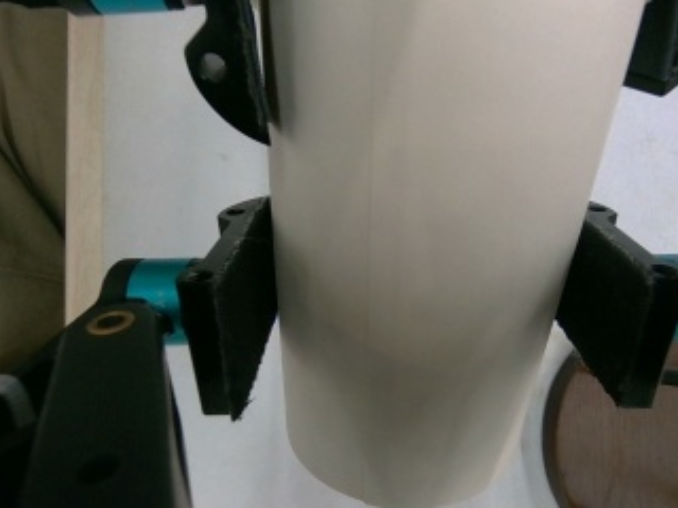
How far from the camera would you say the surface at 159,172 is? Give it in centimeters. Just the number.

18.8

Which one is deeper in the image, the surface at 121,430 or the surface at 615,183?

surface at 615,183

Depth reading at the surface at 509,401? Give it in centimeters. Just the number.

7.8

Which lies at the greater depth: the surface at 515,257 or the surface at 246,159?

surface at 246,159

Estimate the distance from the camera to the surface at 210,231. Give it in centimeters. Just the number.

18.7

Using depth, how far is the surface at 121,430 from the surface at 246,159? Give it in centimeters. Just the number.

15.9

